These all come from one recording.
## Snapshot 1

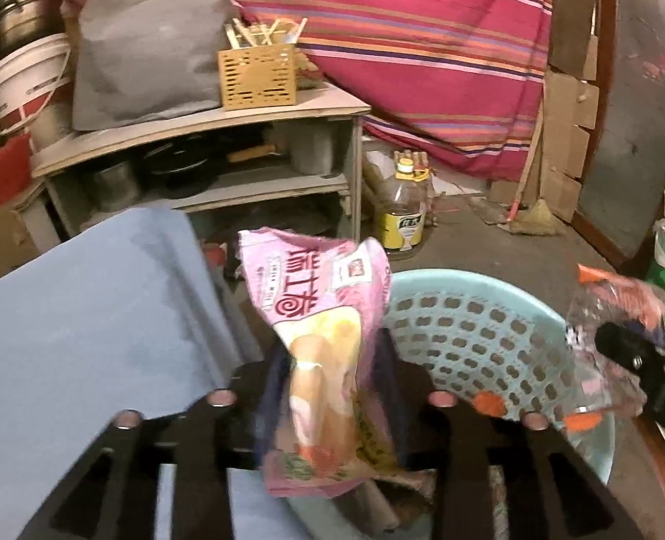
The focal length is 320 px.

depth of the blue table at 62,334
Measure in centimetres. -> The camera is 22.8 centimetres from the blue table at 62,334.
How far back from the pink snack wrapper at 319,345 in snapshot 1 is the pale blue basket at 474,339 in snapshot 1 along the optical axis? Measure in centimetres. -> The pale blue basket at 474,339 in snapshot 1 sits 19.5 centimetres further back.
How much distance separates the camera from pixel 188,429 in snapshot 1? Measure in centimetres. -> I'd estimate 6.3 centimetres.
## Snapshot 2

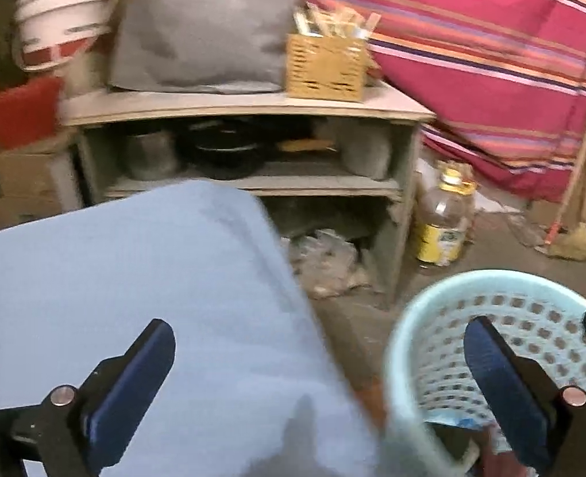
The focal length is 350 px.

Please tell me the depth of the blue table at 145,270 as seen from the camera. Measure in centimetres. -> Roughly 33.4 centimetres.
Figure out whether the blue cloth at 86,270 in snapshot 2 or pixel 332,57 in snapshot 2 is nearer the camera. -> The closer one is the blue cloth at 86,270 in snapshot 2.
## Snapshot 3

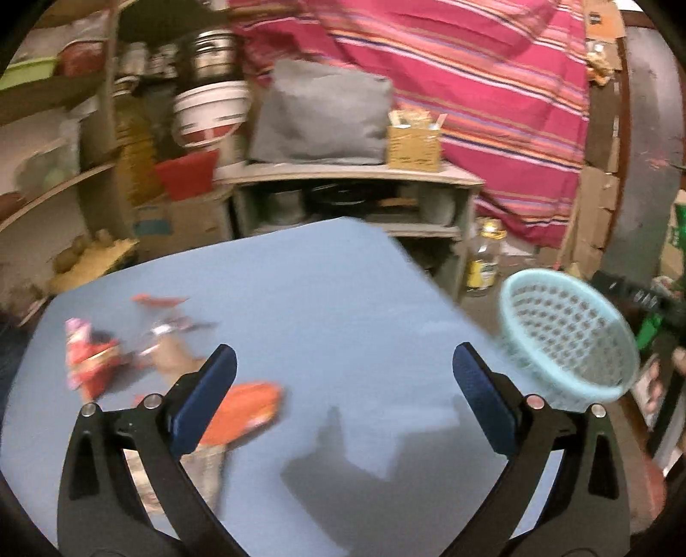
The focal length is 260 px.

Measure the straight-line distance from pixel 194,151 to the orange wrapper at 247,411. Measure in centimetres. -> Estimated: 93.8 centimetres.
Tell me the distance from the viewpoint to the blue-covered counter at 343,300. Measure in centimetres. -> Approximately 33.0 centimetres.
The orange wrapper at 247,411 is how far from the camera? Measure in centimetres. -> 18.9 centimetres, roughly.
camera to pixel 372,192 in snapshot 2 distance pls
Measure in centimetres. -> Depth: 79.7 centimetres.
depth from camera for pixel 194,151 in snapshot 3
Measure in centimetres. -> Close to 78.4 centimetres.
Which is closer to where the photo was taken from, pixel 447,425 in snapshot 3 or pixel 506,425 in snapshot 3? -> The nearer one is pixel 506,425 in snapshot 3.
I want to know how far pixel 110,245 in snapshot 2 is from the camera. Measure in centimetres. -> The camera is 36.5 centimetres from pixel 110,245 in snapshot 2.
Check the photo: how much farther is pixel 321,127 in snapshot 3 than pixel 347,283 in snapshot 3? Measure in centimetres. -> It's 36.8 centimetres deeper.
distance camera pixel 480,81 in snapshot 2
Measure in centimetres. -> Roughly 95.2 centimetres.
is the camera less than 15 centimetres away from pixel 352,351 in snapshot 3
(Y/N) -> N.
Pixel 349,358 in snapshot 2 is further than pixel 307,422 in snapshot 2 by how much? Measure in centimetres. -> 62.0 centimetres behind.
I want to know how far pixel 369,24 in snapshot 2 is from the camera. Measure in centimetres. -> I'd say 64.3 centimetres.
